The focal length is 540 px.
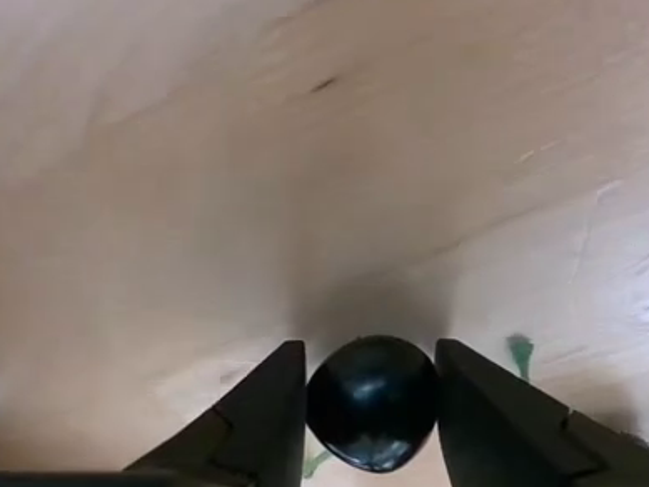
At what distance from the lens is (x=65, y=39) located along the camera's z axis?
0.076m

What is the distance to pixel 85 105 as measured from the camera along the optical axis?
0.081 m

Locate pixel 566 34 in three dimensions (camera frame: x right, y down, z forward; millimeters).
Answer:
(35, -30, 80)

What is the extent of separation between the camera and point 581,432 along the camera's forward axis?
6.5 centimetres

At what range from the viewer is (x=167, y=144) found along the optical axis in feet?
0.278

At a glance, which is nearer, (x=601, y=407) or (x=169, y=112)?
(x=169, y=112)

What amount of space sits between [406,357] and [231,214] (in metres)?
0.040

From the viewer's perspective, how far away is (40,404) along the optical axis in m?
0.112

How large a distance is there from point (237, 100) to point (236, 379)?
5.8cm

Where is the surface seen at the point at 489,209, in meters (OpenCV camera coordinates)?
(0.028, -0.006, 0.094)

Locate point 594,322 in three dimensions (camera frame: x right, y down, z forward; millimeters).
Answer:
(53, 16, 107)

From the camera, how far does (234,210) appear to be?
91 millimetres

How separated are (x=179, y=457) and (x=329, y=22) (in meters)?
0.061

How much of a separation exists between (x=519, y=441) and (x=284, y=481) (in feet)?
0.105

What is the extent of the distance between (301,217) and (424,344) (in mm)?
38

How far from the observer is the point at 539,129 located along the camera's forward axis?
0.285ft

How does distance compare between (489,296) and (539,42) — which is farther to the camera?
(489,296)

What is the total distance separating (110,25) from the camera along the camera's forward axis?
7.6cm

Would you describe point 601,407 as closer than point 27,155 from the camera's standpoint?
No

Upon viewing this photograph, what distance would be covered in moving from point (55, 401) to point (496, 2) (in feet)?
0.364

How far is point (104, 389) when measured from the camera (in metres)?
0.110
